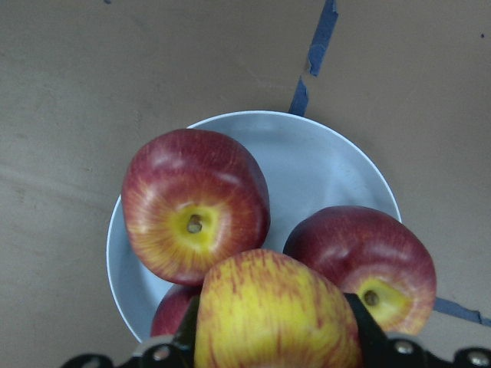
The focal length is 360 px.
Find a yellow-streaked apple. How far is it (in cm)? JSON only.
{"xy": [276, 314], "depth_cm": 10.5}
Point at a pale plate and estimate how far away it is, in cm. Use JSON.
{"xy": [338, 164], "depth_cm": 21.4}
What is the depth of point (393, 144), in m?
0.225
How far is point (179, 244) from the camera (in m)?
0.159
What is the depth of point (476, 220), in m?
0.235
